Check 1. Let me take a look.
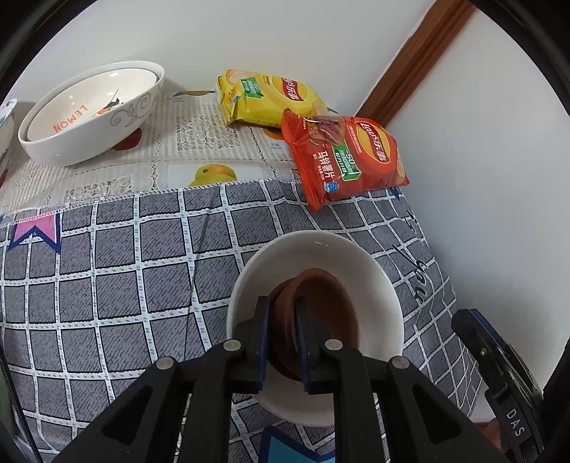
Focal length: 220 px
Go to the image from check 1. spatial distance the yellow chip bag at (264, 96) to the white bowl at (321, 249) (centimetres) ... 21.3
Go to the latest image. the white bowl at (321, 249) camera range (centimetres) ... 14.9
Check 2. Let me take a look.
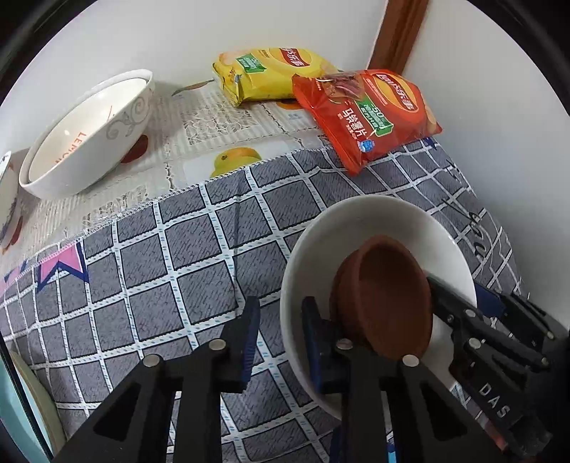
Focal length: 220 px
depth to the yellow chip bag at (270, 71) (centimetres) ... 19.2
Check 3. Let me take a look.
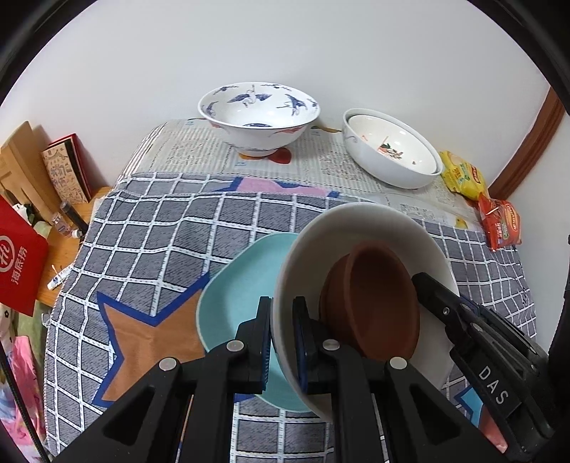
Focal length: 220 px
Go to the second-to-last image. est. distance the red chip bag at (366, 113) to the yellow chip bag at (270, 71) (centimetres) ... 12.4
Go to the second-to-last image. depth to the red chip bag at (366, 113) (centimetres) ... 16.3
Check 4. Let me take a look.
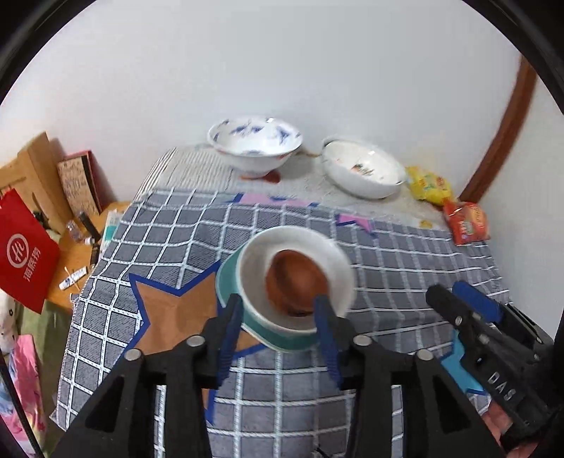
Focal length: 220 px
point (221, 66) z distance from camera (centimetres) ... 33.1
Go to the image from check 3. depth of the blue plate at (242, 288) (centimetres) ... 19.5
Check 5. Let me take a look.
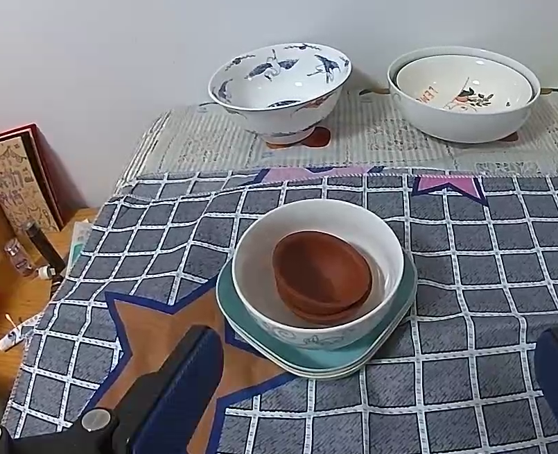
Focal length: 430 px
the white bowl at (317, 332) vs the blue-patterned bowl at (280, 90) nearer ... white bowl
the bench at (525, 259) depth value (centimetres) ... 34.6
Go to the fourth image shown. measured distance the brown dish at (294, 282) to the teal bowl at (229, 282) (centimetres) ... 7.1
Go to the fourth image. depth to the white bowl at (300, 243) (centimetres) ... 24.9
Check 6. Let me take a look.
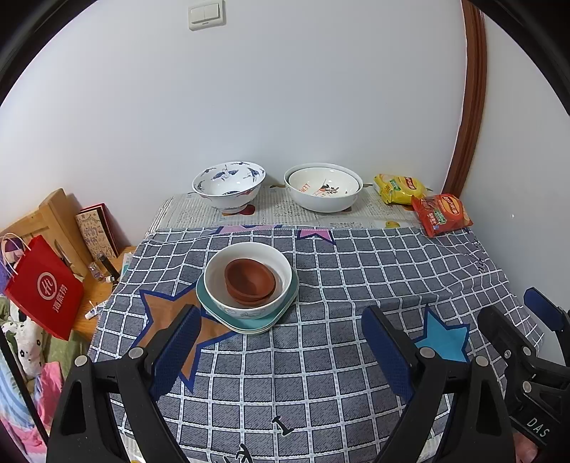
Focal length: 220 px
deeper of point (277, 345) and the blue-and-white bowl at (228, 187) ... blue-and-white bowl at (228, 187)
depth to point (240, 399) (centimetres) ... 23.1
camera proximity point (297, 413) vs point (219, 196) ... point (297, 413)
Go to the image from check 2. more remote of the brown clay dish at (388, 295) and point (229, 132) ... point (229, 132)
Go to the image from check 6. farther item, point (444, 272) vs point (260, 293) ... point (444, 272)
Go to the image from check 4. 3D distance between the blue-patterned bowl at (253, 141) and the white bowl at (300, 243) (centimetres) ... 31.2
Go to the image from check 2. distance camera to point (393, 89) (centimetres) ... 17.4
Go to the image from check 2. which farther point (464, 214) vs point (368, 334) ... point (464, 214)
